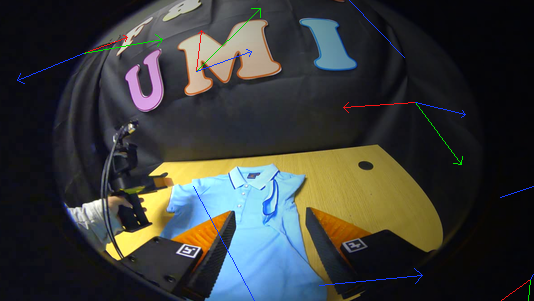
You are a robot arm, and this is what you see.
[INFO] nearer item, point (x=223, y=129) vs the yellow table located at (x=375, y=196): yellow table located at (x=375, y=196)
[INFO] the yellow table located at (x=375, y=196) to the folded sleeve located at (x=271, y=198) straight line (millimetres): 291
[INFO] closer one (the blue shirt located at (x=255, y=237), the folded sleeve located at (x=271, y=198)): blue shirt
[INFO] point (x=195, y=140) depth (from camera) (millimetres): 566
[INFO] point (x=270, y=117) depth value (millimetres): 506
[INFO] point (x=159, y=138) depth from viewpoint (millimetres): 520
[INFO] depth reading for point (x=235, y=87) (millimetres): 446
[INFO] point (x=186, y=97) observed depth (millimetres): 449
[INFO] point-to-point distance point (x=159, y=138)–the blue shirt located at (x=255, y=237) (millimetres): 600
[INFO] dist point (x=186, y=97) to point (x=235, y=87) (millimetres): 196
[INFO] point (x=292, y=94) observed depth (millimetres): 456
